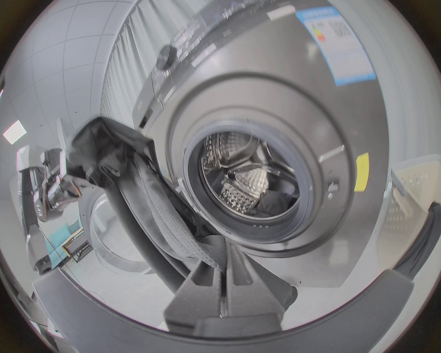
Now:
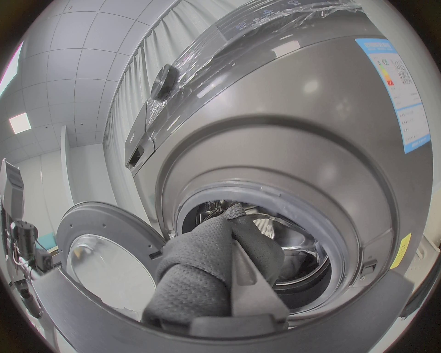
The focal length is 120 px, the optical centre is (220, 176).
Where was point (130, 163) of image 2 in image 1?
[140, 126]
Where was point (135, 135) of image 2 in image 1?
[143, 101]
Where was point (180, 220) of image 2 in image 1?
[186, 161]
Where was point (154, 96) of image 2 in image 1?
[158, 69]
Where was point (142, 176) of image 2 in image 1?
[153, 133]
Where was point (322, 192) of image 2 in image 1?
[277, 116]
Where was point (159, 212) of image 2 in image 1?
[169, 162]
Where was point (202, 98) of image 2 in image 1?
[195, 66]
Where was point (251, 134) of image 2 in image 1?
[228, 85]
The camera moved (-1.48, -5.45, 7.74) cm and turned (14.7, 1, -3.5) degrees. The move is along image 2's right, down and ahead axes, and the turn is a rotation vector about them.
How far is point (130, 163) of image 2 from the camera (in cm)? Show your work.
In image 1: (140, 126)
Lens distortion: too large to triangulate
Depth ~ 29.1 cm
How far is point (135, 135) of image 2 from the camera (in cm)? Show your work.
In image 1: (143, 101)
Lens distortion: too large to triangulate
Depth ~ 23.9 cm
